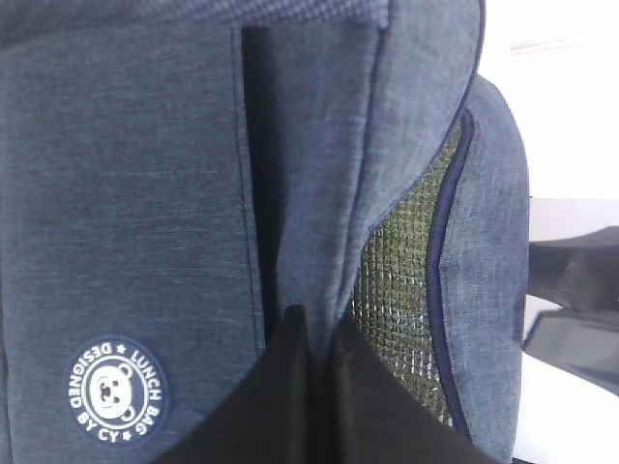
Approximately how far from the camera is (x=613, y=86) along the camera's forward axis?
711 millimetres

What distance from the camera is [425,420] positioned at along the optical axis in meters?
0.072

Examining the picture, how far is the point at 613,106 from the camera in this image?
72.0 cm

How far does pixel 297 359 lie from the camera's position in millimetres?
90

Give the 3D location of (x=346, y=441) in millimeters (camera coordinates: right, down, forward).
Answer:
(5, 31, 67)

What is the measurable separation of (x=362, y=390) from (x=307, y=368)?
0.016 metres

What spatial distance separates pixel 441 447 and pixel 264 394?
2.9 cm

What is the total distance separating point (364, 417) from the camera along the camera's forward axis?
7.2cm

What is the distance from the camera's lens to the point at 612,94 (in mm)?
715

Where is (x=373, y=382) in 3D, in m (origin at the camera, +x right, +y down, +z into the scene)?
(0.011, 0.029, 0.083)

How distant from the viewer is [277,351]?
0.306ft

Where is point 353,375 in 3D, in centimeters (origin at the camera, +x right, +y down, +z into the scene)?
(0.8, 2.8, 8.5)

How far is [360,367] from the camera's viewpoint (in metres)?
0.087

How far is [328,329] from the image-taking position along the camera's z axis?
0.338 ft
